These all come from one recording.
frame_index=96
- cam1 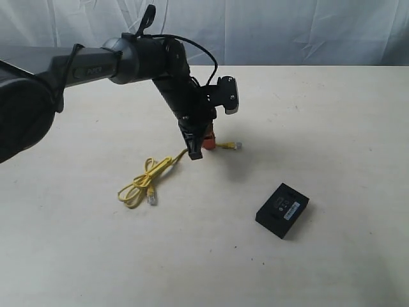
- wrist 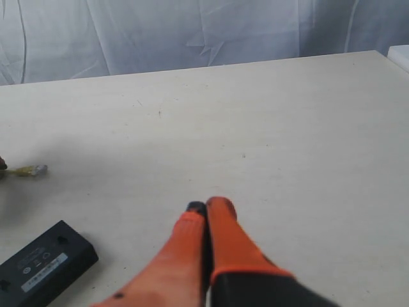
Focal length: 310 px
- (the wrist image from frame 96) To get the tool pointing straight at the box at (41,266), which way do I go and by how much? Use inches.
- 5.6 inches left and 5.1 inches down, then it's aligned.
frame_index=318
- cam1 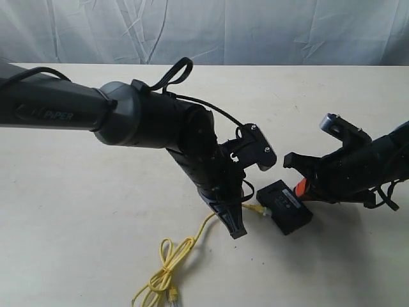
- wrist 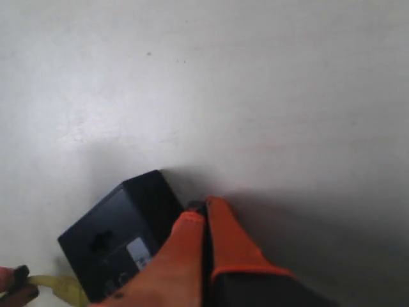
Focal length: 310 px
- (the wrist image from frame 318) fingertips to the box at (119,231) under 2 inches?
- yes
